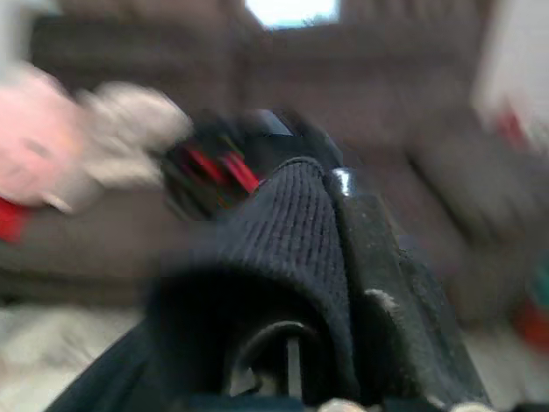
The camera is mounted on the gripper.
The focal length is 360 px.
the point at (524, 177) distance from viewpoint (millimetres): 857
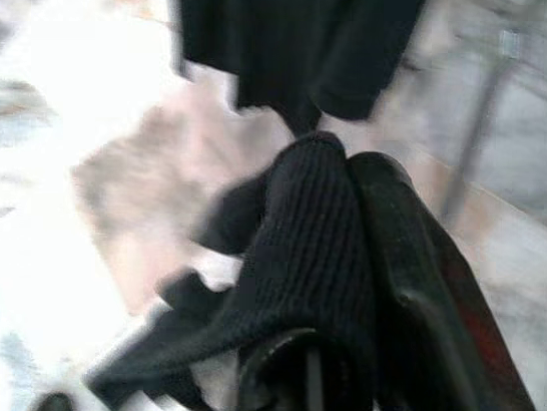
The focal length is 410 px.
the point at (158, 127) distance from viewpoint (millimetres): 804
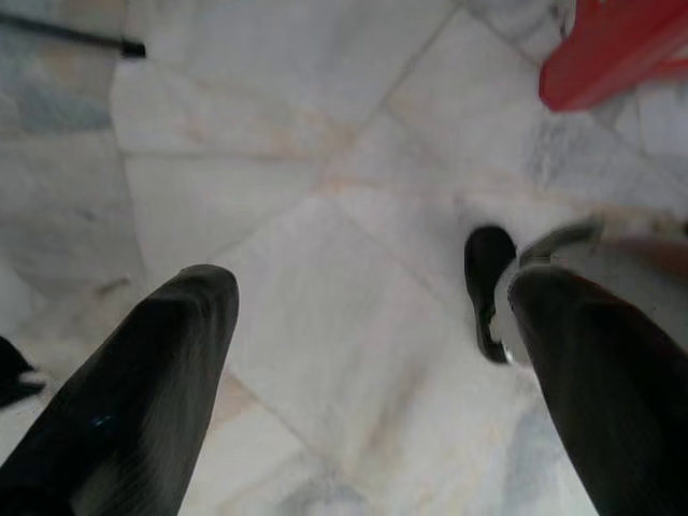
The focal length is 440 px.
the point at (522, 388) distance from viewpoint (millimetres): 613
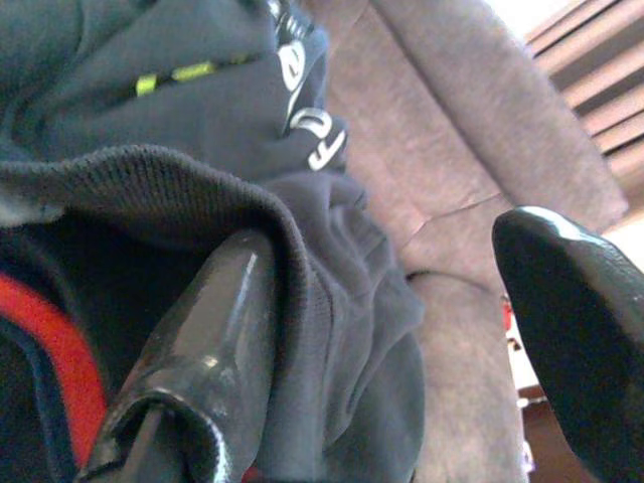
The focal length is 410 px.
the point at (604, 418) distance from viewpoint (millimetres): 64
